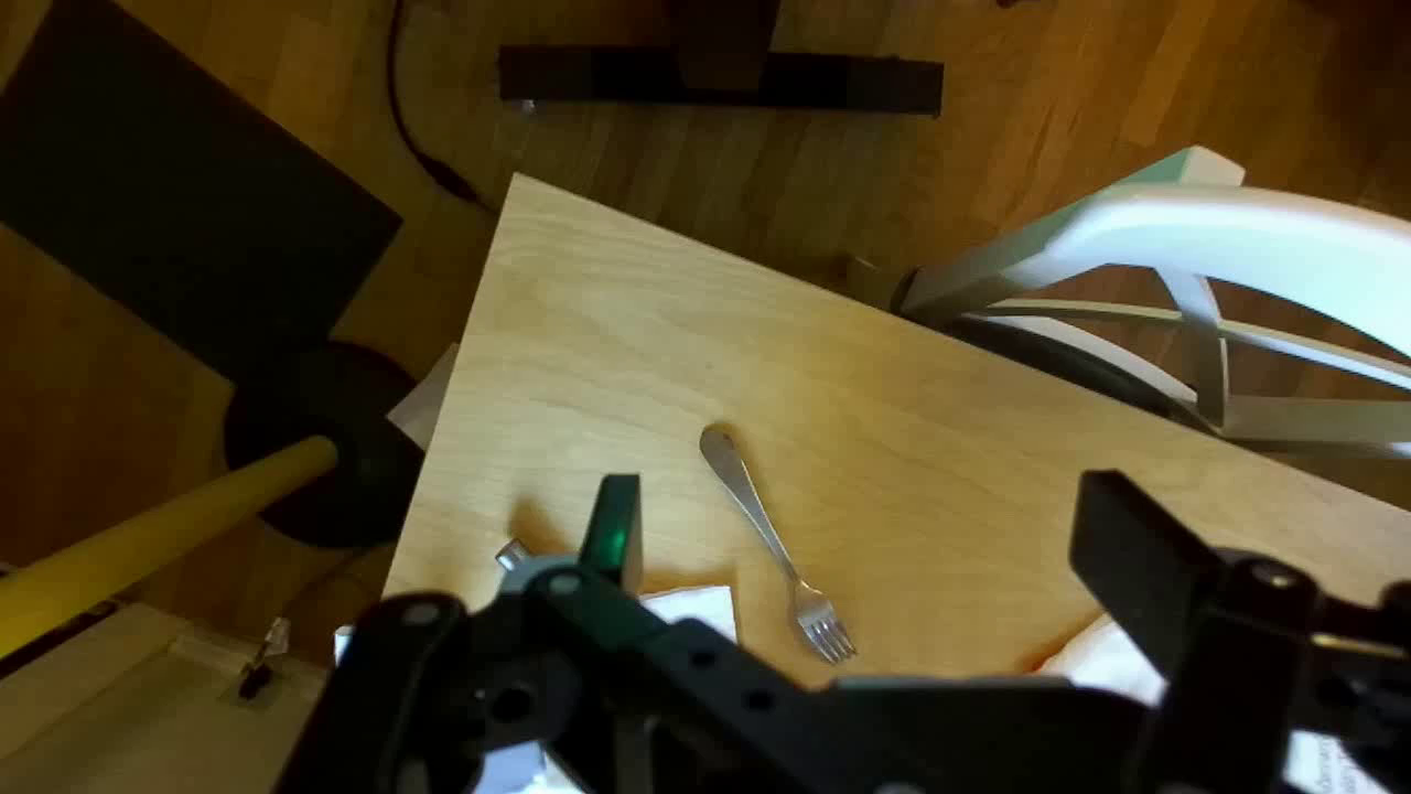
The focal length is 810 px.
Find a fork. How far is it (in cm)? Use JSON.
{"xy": [816, 613], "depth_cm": 59.2}
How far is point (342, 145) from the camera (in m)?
1.221
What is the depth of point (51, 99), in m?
1.203
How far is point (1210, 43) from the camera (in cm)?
116.3
